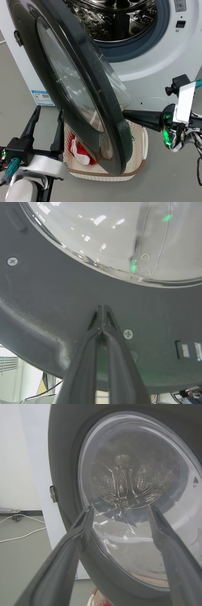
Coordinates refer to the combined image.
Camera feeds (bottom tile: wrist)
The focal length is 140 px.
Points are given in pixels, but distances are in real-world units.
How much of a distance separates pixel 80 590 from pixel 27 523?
0.732m

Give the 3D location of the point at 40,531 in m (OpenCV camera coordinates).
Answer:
(-0.419, 0.185, 1.038)

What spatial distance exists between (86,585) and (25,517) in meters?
0.833

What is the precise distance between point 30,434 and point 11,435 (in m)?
0.714

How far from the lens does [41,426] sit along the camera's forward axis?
1.184 ft

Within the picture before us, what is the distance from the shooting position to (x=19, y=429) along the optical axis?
2.920 feet

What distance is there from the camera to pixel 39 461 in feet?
1.313

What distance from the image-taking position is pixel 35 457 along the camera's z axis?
39.8 cm

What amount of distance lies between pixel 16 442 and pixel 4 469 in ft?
0.742

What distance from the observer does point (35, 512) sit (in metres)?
1.212

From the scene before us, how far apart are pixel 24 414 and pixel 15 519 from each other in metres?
1.008

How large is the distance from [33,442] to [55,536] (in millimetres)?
312

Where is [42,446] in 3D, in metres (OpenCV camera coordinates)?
(-0.151, -0.153, 0.381)

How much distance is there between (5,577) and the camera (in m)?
0.725

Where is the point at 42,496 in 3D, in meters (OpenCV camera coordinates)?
(-0.178, -0.025, 0.453)

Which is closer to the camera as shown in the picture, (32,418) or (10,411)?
(32,418)

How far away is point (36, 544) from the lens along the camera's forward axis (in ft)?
3.020

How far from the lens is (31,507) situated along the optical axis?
1.195 m

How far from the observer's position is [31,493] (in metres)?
1.124
